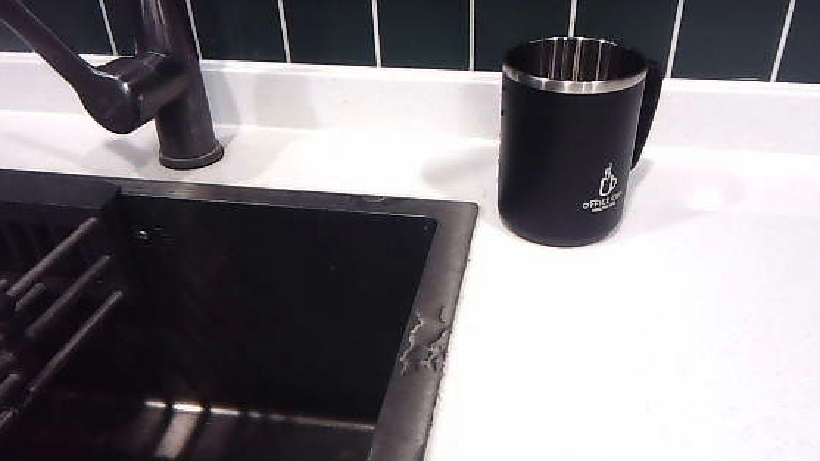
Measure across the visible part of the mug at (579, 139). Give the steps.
Physical size ≈ 13.1 cm
Edge pixels: (575, 244), (583, 37)
Size in the image = √((583 − 575)² + (244 − 37)²) = 207 px
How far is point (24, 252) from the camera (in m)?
0.498
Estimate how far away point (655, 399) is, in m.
0.319
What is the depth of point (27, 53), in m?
0.595
